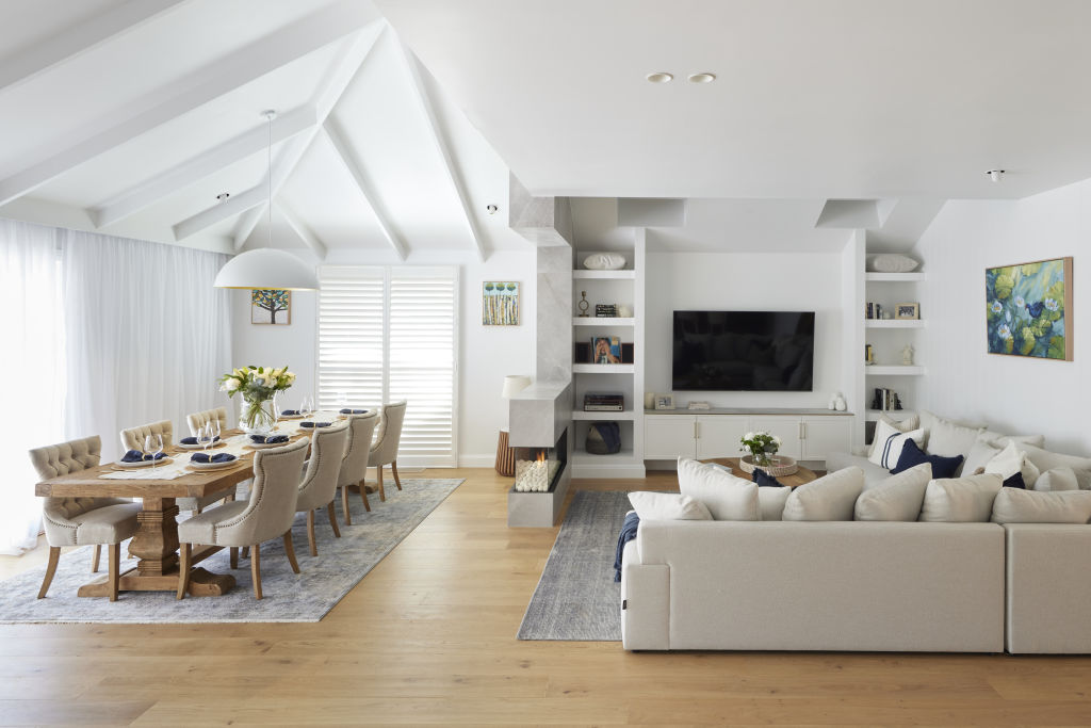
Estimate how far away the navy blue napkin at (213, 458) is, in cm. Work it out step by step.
Edge pixels: (190, 457), (236, 458)
True span ≈ 28.1 cm
Span in the image = √((236 − 190)² + (458 − 457)²) = 46 px
Focal length ≈ 710 px
Depth = focal length × true span / span in the image = 710 × 28.1 / 46 = 433.7 cm
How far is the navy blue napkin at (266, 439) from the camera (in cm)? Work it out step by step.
Edge pixels: (249, 439), (289, 440)
True span ≈ 28.6 cm
Span in the image = √((289 − 249)² + (440 − 439)²) = 40 px
Depth = focal length × true span / span in the image = 710 × 28.6 / 40 = 507.6 cm
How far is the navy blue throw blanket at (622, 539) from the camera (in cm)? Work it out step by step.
Edge pixels: (633, 510), (615, 582)
True span ≈ 38.9 cm
Span in the image = √((633 − 615)² + (582 − 510)²) = 74 px
Depth = focal length × true span / span in the image = 710 × 38.9 / 74 = 373.2 cm
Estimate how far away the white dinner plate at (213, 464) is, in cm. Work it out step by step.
Edge pixels: (188, 467), (238, 461)
True span ≈ 30.1 cm
Span in the image = √((238 − 188)² + (467 − 461)²) = 50 px
Depth = focal length × true span / span in the image = 710 × 30.1 / 50 = 427.4 cm
